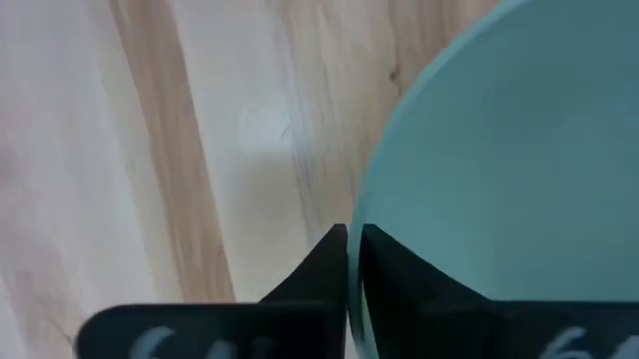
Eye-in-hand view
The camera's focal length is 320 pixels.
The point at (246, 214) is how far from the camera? Close to 16.3 centimeters.
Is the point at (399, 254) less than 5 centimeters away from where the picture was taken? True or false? false
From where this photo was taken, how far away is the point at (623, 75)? It's roughly 11.0 centimeters from the lens.
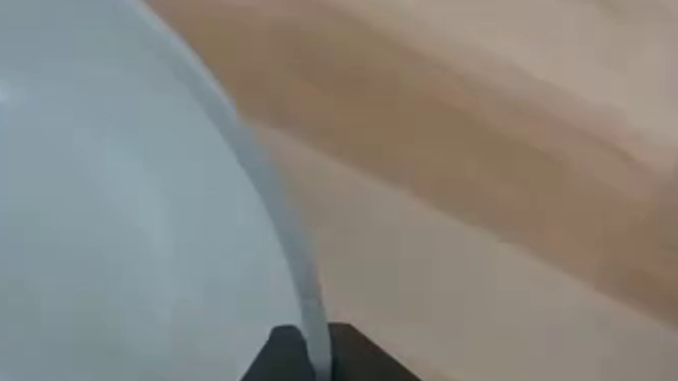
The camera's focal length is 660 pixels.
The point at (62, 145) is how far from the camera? Close to 13.5 centimeters.
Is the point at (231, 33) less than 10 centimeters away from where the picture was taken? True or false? false
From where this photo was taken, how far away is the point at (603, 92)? It's roughly 18.7 centimeters from the lens.
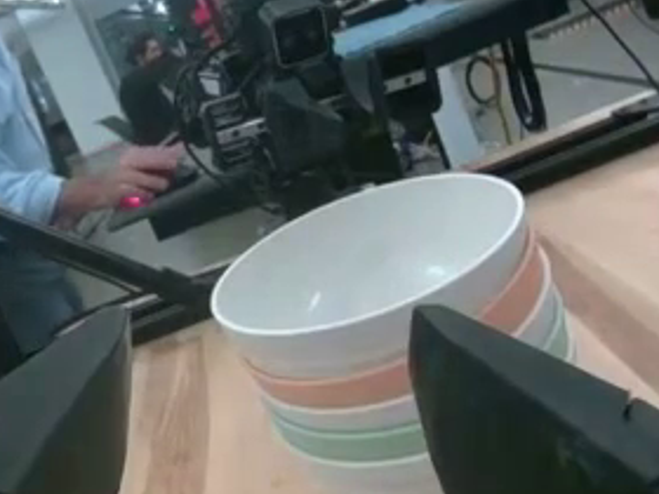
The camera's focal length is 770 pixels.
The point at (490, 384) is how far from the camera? Close to 8.9 centimeters.
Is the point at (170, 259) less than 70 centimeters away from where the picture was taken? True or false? false
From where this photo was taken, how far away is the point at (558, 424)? It's roughly 7.7 centimeters from the lens.
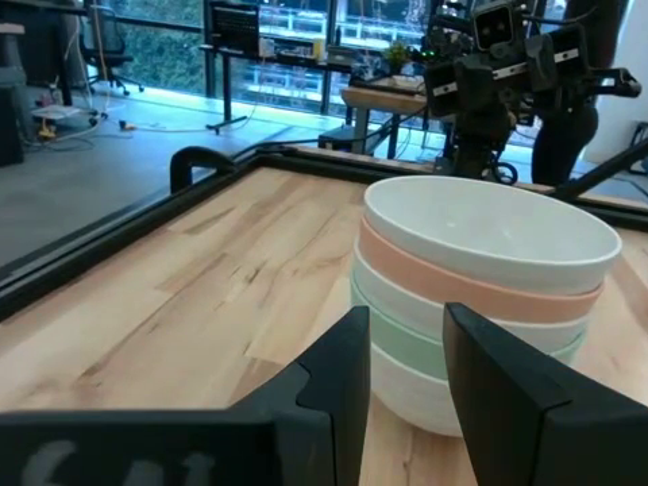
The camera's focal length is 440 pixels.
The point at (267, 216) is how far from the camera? Close to 59.4 centimeters.
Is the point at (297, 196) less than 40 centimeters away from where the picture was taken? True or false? false
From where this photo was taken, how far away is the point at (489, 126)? It's roughly 64.4 centimeters from the lens.
